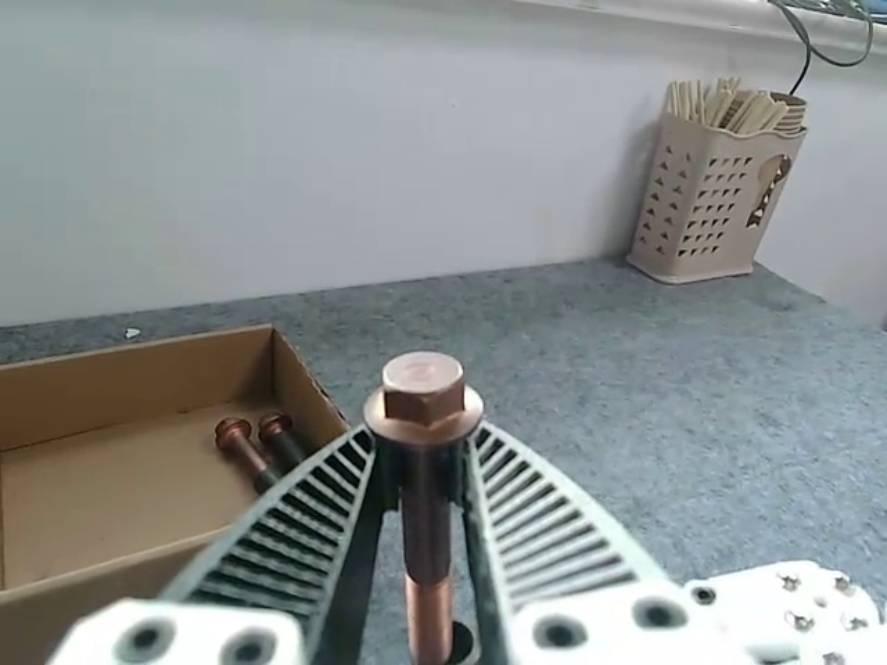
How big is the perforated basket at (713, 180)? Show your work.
Actual size: about 15.3 cm
Opposite edges: (695, 281), (732, 133)
Size in the image = sqrt((732 - 695)^2 + (281 - 133)^2) = 153 px
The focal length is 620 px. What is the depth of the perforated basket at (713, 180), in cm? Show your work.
Distance from the camera = focal length * actual size / size in the image = 620 * 15.3 / 153 = 62.0 cm
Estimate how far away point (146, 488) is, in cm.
32.3
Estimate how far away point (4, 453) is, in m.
0.327
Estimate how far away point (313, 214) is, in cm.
49.6
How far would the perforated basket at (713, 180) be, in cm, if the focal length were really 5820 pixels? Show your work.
Distance from the camera = focal length * actual size / size in the image = 5820 * 15.3 / 153 = 582.0 cm
